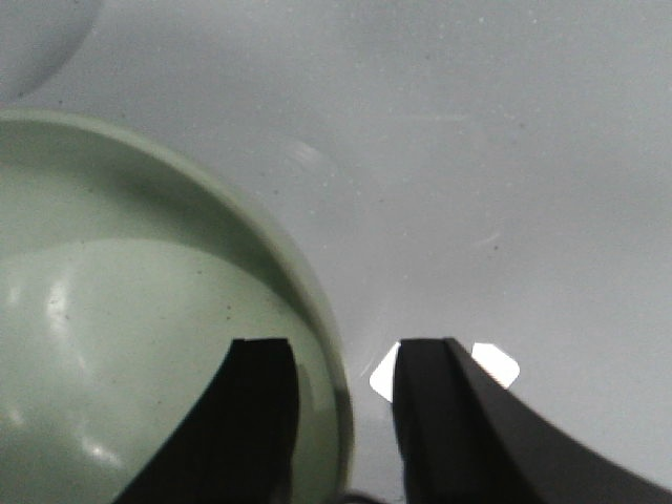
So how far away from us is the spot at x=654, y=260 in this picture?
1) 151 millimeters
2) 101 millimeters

1

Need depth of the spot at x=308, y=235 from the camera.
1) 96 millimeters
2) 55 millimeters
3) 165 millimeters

3

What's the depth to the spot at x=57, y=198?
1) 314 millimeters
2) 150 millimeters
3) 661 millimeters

2

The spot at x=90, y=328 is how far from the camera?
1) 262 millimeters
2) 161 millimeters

2

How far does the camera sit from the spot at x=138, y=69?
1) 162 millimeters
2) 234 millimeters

1

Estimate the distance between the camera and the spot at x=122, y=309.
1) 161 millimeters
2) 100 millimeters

1

